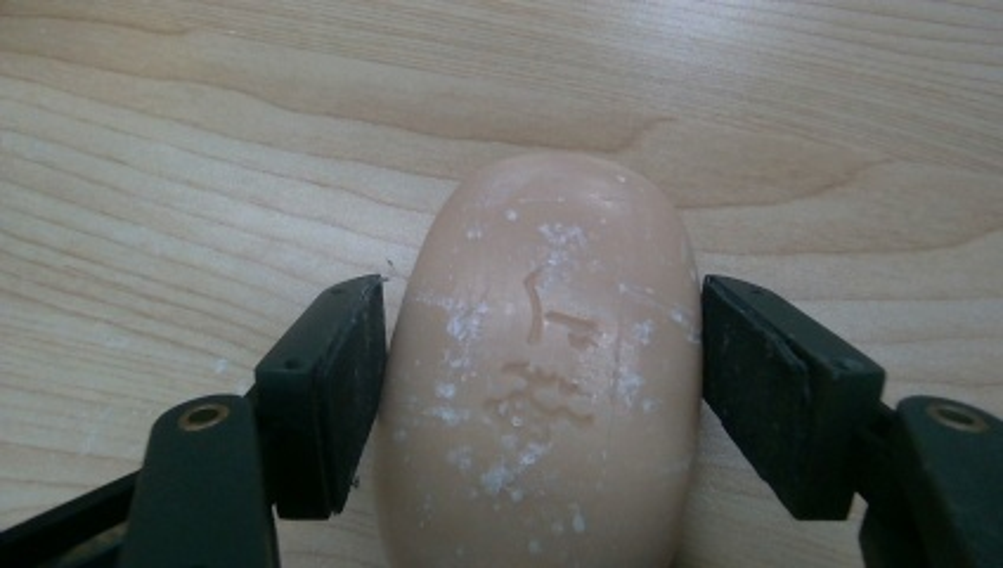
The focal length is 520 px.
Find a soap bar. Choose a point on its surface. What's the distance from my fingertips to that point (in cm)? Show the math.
Where the fingertips would meet: pixel (541, 313), depth ≈ 11.2 cm
Soap bar: pixel (540, 401), depth ≈ 7.2 cm
Ahead = object depth - fingertip depth = 7.2 - 11.2 = -4.0 cm
Right of the fingertips ≈ -0.3 cm
Down from the fingertips ≈ 1.0 cm
Total distance = √(ahead² + right² + down²) = √((-4.0)² + (-0.3)² + 1.0²) = 4.1 cm
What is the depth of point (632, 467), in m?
0.070
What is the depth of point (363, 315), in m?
0.081
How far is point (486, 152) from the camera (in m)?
0.130
